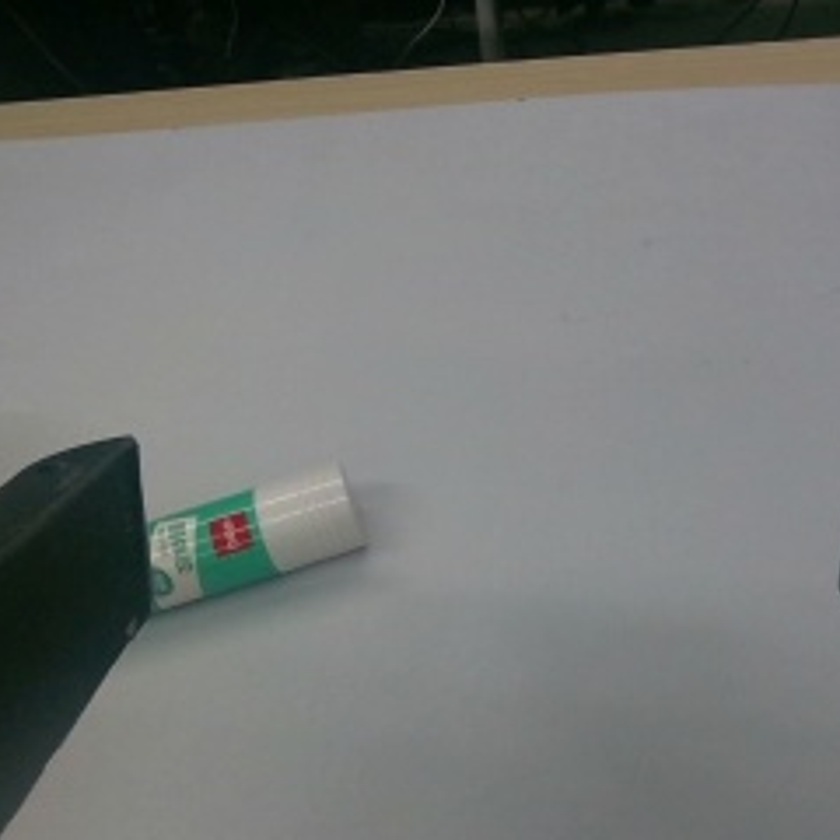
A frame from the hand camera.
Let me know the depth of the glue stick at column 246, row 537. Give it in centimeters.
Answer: 20.3 centimeters
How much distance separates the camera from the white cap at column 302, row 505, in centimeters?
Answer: 20.5 centimeters
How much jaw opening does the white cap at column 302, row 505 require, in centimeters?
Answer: 2.4 centimeters
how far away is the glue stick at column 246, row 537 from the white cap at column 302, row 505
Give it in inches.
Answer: 0.7 inches
